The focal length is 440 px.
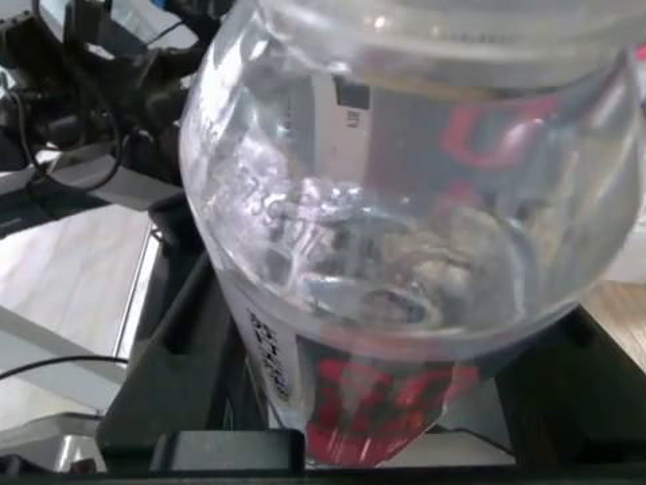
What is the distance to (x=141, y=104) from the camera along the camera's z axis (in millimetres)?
429

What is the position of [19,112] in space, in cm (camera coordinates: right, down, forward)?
(-30.3, -13.0, 43.0)

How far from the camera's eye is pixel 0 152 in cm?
45.4

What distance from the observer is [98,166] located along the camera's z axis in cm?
46.3

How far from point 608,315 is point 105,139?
509 millimetres

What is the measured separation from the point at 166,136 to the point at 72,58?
0.110 m

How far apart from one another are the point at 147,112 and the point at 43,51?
10.5cm

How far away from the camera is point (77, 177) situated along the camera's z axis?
1.531ft

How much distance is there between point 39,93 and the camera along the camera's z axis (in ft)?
1.406

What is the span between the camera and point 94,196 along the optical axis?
0.481 m

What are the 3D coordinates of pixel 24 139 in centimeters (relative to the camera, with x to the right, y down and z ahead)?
(-30.4, -10.5, 43.9)

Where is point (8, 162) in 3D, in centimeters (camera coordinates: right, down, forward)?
(-33.6, -8.6, 46.1)

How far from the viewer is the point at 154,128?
0.449m

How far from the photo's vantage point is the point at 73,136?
457mm

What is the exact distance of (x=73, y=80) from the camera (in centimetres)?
42.6
